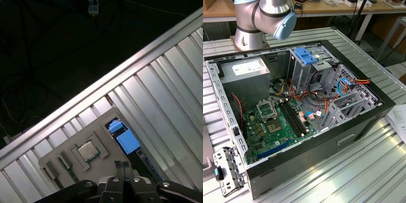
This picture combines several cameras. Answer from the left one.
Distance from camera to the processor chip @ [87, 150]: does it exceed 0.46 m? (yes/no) No.
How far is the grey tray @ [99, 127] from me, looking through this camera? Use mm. Roughly 362 mm.
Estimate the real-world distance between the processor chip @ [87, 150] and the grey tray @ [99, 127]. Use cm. Roughly 5.5 cm.
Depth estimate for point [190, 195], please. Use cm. Roughly 9.2 cm.
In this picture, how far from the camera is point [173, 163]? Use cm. Roughly 36.1 cm.
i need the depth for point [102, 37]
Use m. Roughly 1.221 m.
